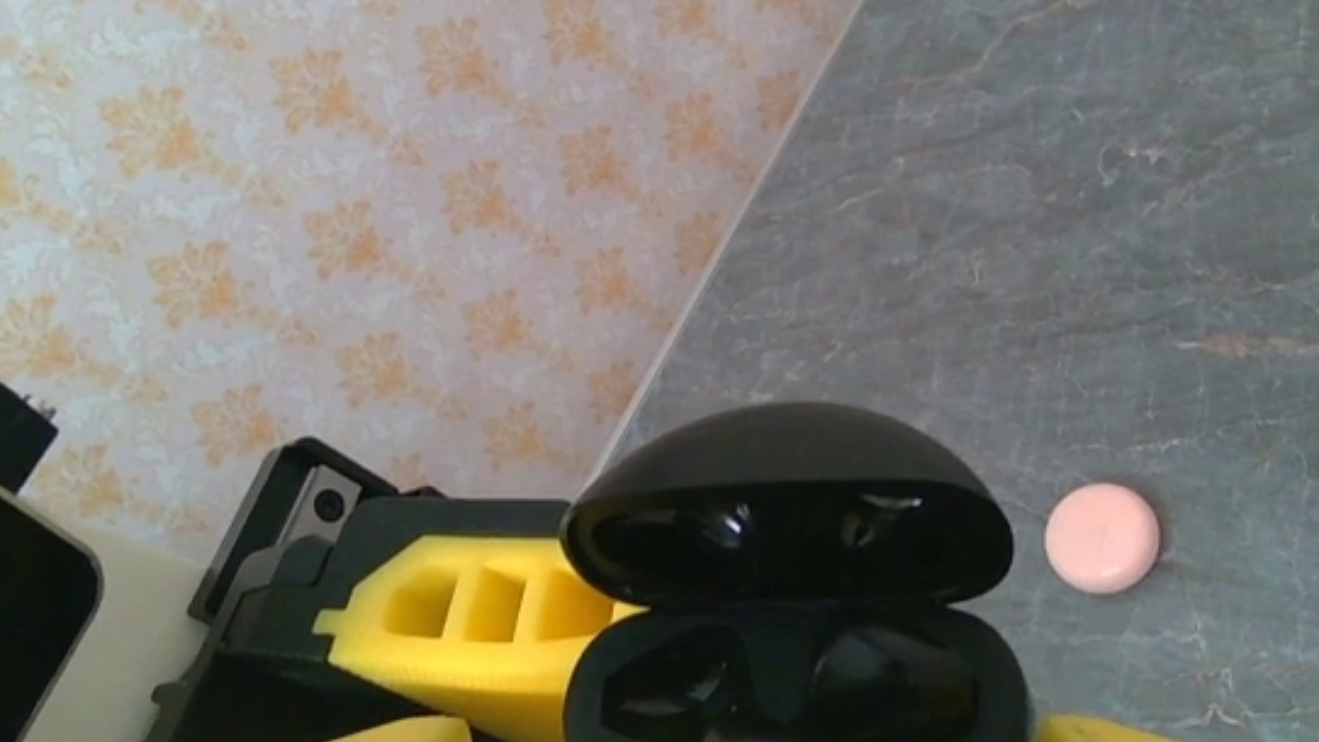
the pink puck at pixel (1103, 531) physical width - 4.8 cm
the pink puck at pixel (1103, 531) depth - 41.4 cm
